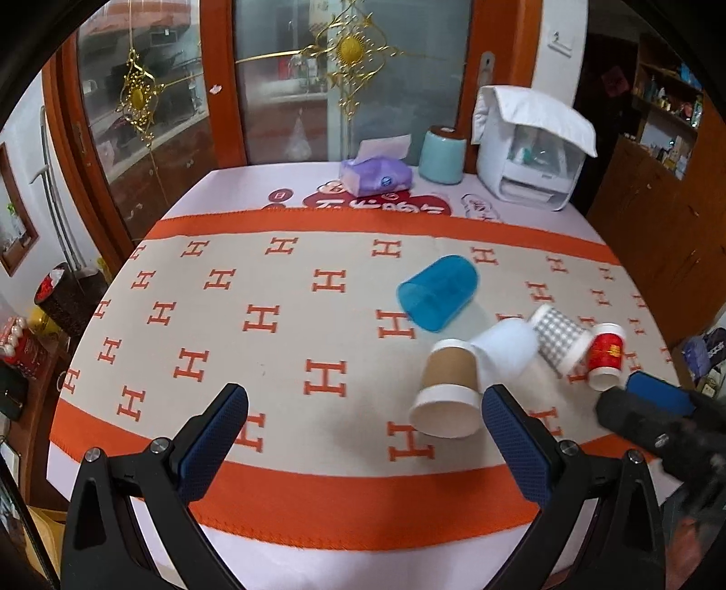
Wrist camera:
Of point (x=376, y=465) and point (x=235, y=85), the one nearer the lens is point (x=376, y=465).
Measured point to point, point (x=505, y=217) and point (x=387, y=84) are 45.2 cm apart.
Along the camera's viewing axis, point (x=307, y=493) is 21.9 cm out.
